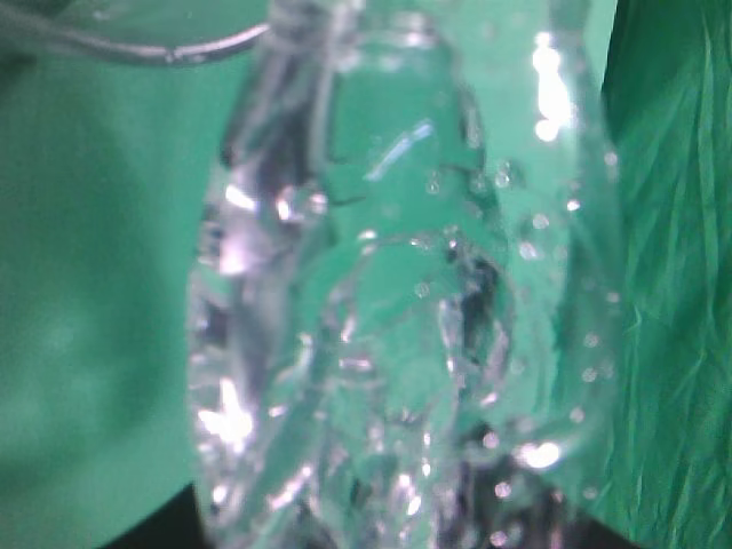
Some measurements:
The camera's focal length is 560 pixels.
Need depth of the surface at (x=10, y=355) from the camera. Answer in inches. Approximately 6.5in.
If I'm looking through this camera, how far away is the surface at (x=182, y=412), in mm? Approximately 210mm.
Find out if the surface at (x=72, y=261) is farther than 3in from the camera yes
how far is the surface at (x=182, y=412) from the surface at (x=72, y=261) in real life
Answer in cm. About 7.0cm.
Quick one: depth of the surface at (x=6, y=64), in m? It's roughly 0.161m from the lens.
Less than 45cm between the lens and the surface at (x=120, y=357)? yes
